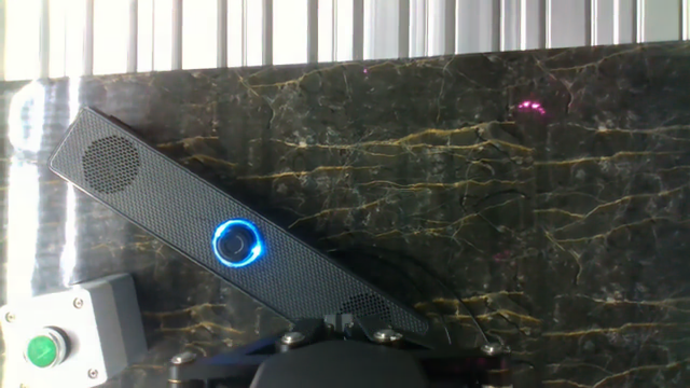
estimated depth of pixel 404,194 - 41.7 centimetres
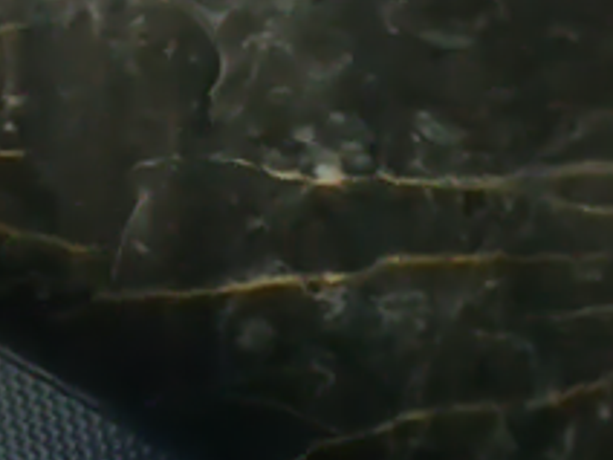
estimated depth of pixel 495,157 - 31.8 centimetres
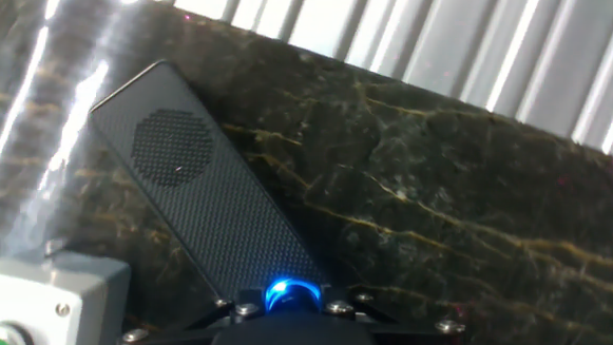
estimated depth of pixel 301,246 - 26.2 centimetres
